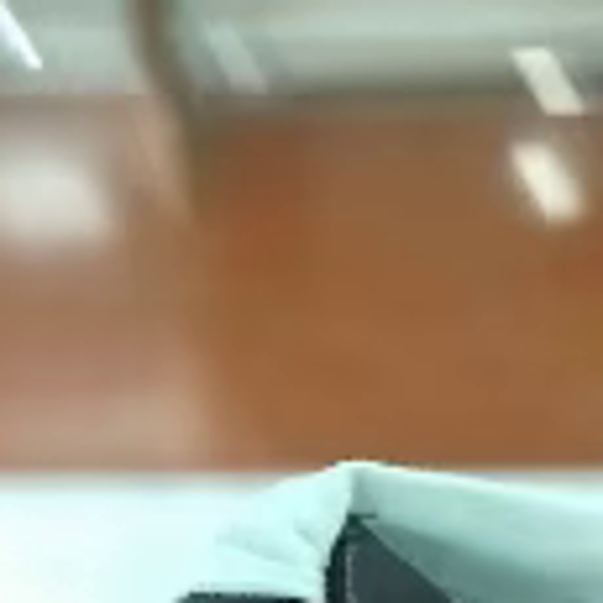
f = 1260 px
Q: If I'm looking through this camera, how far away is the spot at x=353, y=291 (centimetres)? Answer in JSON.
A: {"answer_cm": 106.2}
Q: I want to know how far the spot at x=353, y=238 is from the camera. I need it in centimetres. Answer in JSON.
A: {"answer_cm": 112.6}
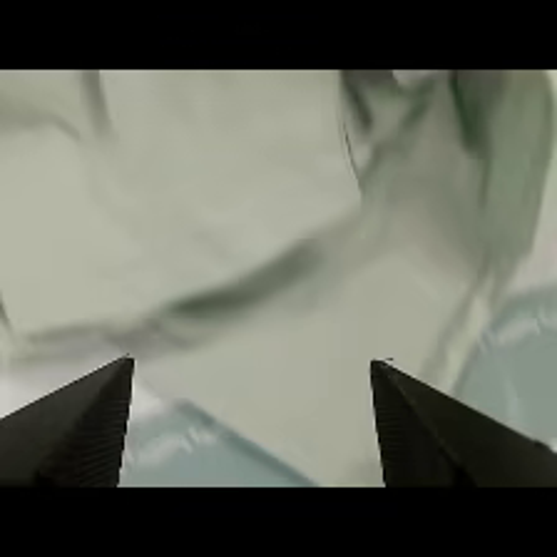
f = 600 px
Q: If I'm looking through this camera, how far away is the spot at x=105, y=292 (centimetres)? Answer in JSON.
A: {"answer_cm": 29.8}
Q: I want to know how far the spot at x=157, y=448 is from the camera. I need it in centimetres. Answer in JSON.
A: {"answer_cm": 31.0}
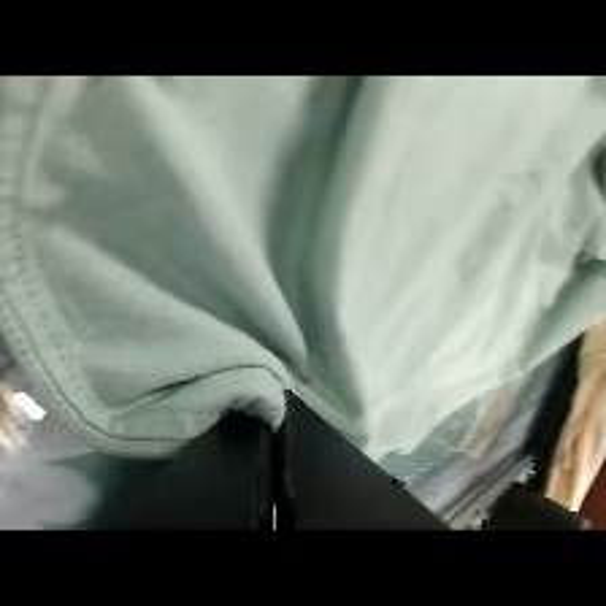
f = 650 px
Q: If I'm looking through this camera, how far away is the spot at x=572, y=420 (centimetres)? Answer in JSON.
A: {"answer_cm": 67.0}
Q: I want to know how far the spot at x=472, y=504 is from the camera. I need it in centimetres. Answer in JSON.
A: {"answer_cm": 54.6}
